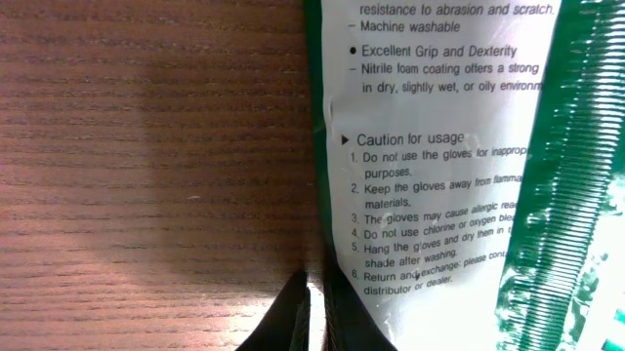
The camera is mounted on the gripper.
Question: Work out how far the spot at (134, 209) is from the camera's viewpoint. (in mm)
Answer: 84mm.

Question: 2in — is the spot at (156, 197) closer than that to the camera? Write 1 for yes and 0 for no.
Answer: 0

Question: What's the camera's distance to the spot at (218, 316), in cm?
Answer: 9.6cm.

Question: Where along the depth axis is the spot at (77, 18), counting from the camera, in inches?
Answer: 2.7in.

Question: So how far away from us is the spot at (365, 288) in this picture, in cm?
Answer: 9.1cm.

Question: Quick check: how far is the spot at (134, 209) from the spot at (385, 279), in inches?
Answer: 2.8in.

